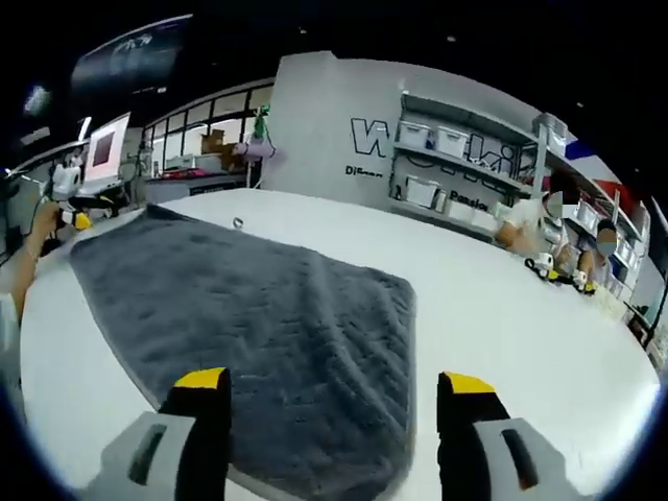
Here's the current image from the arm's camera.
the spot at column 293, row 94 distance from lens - 2.135 metres
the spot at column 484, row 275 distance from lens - 0.438 metres
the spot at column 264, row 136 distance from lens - 2.086 metres
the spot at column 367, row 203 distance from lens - 2.551 metres
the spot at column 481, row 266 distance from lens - 0.492 metres
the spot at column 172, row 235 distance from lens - 0.365 metres
